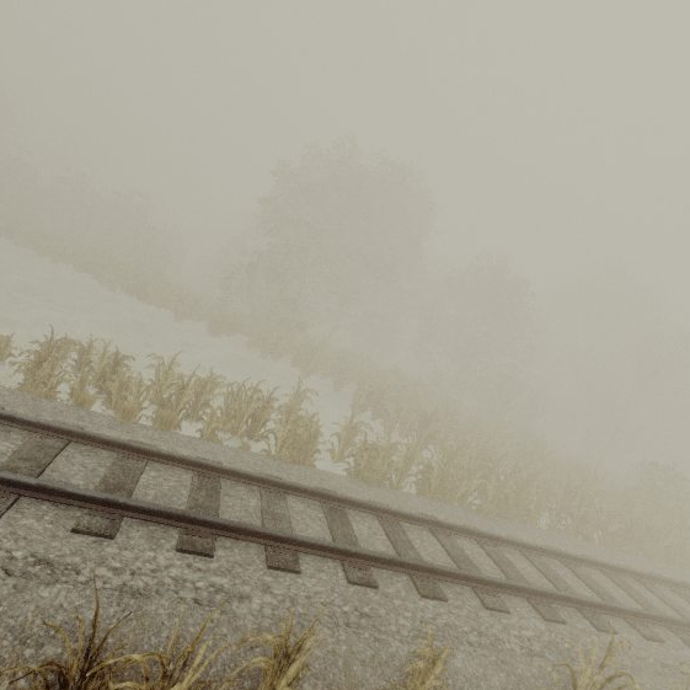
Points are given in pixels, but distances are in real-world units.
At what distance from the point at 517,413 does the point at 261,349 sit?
19214 millimetres

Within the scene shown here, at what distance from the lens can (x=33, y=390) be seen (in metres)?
7.64

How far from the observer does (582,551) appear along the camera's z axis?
427 inches

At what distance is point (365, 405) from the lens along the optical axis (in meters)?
18.6

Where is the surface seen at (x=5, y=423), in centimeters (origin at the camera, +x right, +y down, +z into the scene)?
(-523, 121, 589)

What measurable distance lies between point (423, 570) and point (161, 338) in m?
16.3

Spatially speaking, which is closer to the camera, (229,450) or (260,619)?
(260,619)

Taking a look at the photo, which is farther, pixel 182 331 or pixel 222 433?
pixel 182 331

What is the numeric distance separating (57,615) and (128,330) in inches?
642

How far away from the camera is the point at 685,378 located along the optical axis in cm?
3474

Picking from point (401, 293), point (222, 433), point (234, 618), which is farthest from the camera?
point (401, 293)

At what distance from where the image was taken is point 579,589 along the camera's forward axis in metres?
8.52

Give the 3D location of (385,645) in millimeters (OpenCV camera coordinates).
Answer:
(502, 3804, 5158)

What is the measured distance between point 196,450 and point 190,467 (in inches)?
46.8

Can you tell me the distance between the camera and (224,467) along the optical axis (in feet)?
22.8

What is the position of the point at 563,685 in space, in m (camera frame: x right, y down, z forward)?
(3.05, 4.76, 5.80)

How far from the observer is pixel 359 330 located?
34429mm

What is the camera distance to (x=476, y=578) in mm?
6895

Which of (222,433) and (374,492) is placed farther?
(222,433)

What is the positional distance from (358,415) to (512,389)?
12138mm

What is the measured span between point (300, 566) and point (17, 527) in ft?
11.5

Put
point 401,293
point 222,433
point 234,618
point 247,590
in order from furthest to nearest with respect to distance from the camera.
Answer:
point 401,293, point 222,433, point 247,590, point 234,618
